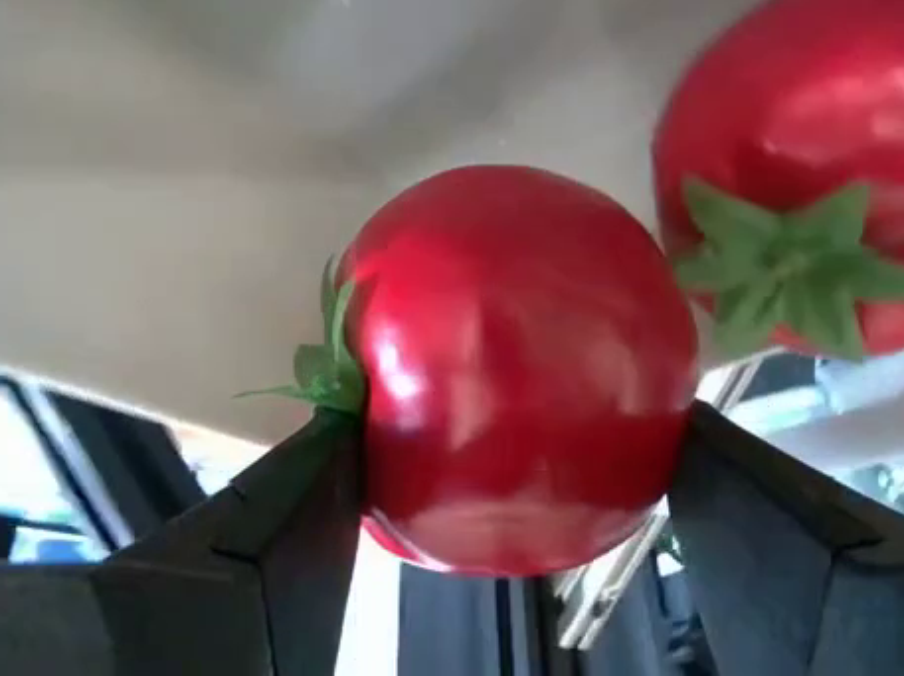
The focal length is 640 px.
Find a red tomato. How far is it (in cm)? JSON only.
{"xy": [523, 337], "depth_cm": 8.0}
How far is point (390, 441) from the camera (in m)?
0.087
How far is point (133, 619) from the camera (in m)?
0.040
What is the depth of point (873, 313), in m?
0.094
